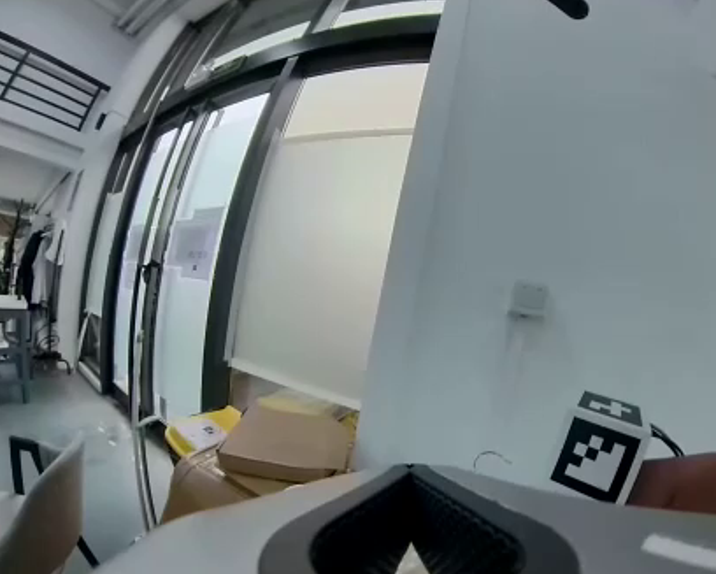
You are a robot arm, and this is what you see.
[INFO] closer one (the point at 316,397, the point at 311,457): the point at 311,457
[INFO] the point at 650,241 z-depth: 17.6 in
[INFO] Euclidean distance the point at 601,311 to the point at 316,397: 44.9 in
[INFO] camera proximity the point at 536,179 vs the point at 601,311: the point at 601,311
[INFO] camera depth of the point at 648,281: 17.2 in
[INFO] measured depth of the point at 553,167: 22.7 in
